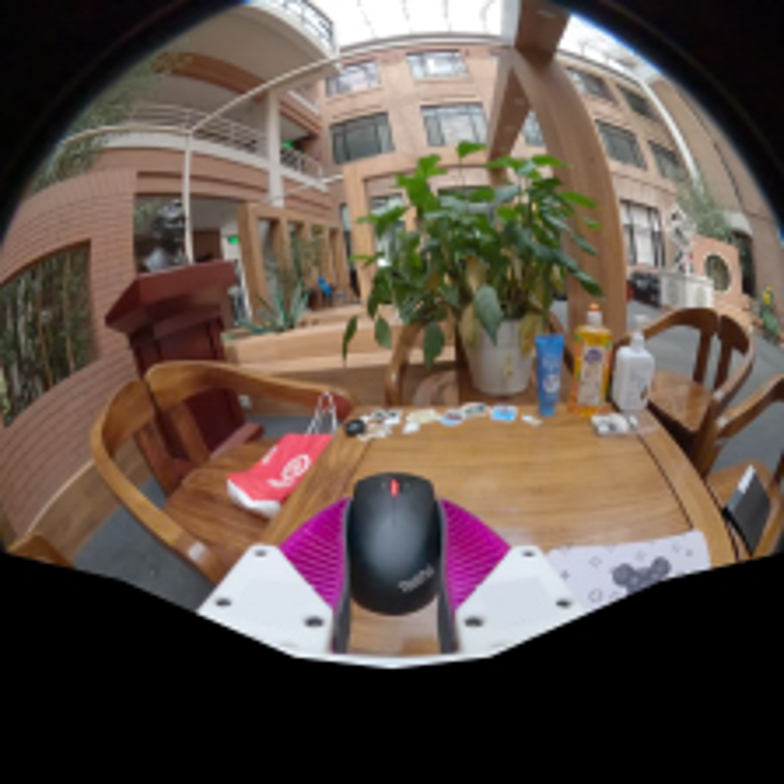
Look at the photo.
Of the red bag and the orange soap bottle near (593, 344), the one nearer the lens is the orange soap bottle.
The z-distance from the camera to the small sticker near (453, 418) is 0.614 metres.
